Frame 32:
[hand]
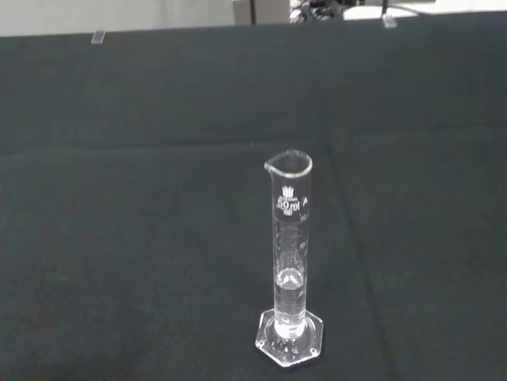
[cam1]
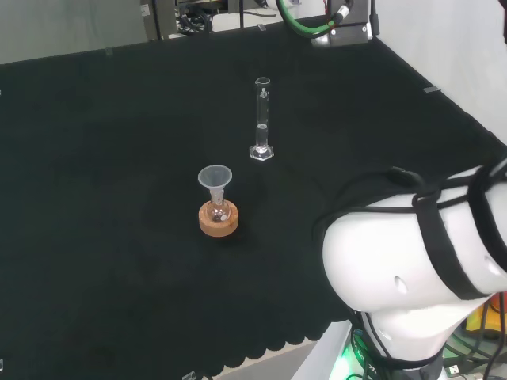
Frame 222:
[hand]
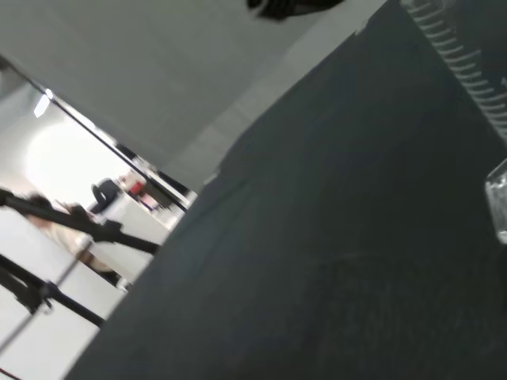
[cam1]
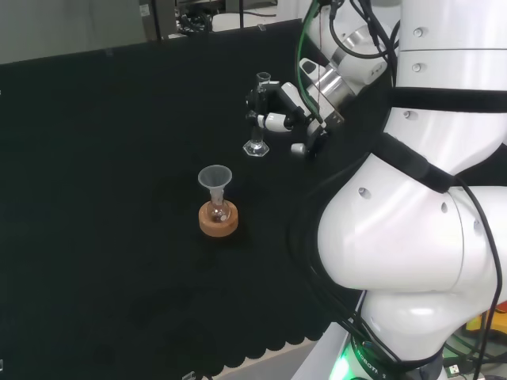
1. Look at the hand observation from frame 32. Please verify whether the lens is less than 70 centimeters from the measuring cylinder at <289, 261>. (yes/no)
yes
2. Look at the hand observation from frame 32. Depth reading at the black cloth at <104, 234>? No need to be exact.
approximately 59 centimeters
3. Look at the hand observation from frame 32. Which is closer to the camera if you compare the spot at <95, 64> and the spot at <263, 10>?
the spot at <95, 64>
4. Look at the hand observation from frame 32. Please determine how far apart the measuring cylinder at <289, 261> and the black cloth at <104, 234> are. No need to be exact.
approximately 26 centimeters
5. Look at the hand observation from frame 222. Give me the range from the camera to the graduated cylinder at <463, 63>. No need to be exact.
approximately 32 centimeters
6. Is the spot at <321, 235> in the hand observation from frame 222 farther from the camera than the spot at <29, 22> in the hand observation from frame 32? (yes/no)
no
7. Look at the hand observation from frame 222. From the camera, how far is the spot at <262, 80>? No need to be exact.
approximately 171 centimeters
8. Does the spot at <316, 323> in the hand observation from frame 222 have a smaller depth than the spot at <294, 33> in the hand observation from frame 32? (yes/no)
yes
